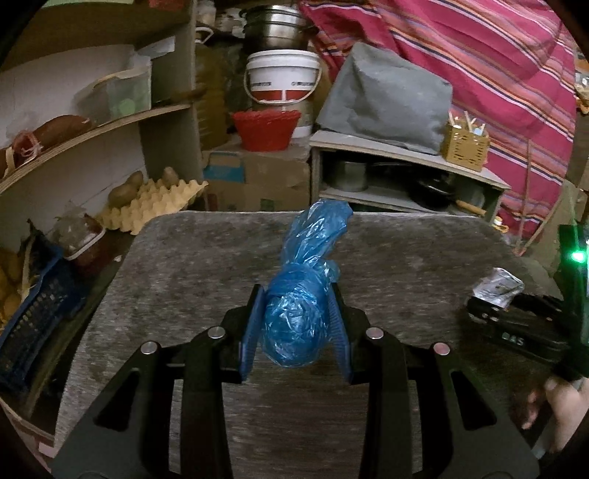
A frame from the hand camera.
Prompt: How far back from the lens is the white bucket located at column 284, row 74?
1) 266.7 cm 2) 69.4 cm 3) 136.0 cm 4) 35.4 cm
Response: 2)

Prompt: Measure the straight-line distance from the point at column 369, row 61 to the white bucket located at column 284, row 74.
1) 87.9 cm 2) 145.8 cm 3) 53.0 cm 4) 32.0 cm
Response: 4)

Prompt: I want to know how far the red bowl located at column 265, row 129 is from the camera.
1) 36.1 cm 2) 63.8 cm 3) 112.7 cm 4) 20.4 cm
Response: 2)

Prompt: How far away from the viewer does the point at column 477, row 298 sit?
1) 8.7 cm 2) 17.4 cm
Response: 2)

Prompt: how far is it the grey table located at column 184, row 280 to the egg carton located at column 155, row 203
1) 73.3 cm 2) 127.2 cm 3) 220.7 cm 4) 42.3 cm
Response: 4)

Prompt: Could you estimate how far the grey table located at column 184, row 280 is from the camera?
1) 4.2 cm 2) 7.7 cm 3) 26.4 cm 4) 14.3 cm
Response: 3)

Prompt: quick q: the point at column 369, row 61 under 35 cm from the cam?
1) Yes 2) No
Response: 2)

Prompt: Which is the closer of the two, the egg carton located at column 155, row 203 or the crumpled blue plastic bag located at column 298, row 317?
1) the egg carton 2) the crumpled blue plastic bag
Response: 2)

